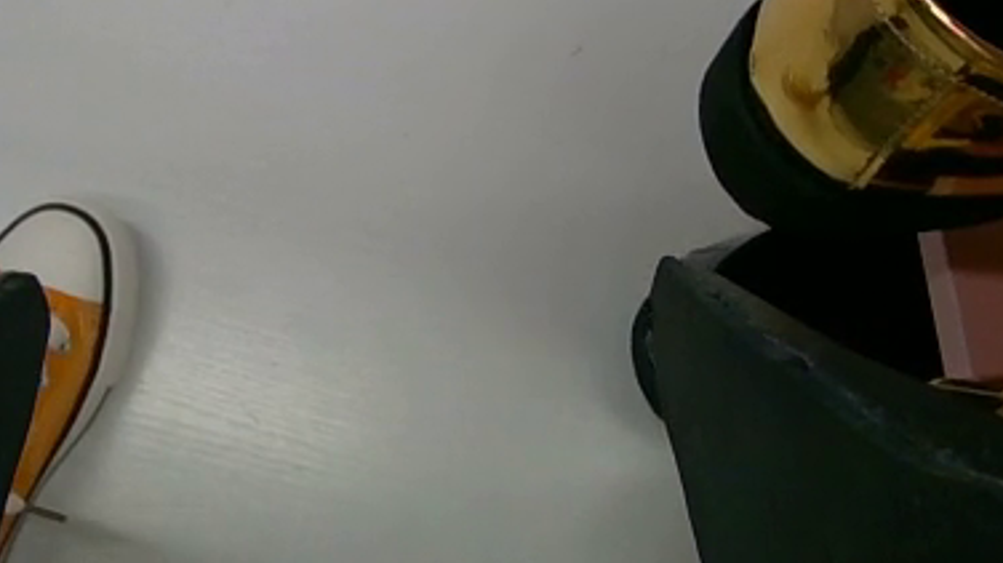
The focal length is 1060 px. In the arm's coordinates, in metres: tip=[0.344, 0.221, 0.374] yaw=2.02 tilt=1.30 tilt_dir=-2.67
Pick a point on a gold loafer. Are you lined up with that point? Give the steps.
Gold loafer: at (990, 46)
Spot straight below the gripper: (440, 517)
Offset right in the image: about 0.125 m
Offset up in the image: about 0.062 m
Image right, in the arm's axes = (cos(yaw), sin(yaw)) = (cos(2.02), sin(2.02)) = (-0.434, 0.901)
Image up, in the arm's axes = (-sin(yaw), cos(yaw)) = (-0.901, -0.434)
Move = offset right * image right + offset up * image up = 0.125 * (-0.434, 0.901) + 0.062 * (-0.901, -0.434) = (-0.110, 0.086) m
New position = tip + move = (0.344, 0.221) + (-0.110, 0.086) = (0.234, 0.307) m
Distance to move = sqrt((-0.110)^2 + 0.086^2) = 0.140 m
Lined up (within 0.02 m)? 0.140 >= 0.02, so no
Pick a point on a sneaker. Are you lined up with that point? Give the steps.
Sneaker: at (76, 252)
Spot straight below the gripper: (440, 517)
Offset right in the image: about -0.174 m
Offset up in the image: about 0.125 m
Image right, in the arm's axes = (cos(yaw), sin(yaw)) = (cos(2.02), sin(2.02)) = (-0.434, 0.901)
Image up, in the arm's axes = (-sin(yaw), cos(yaw)) = (-0.901, -0.434)
Move = offset right * image right + offset up * image up = -0.174 * (-0.434, 0.901) + 0.125 * (-0.901, -0.434) = (-0.037, -0.211) m
New position = tip + move = (0.344, 0.221) + (-0.037, -0.211) = (0.307, 0.010) m
Distance to move = sqrt((-0.037)^2 + (-0.211)^2) = 0.214 m
Lined up (within 0.02 m)? 0.214 >= 0.02, so no
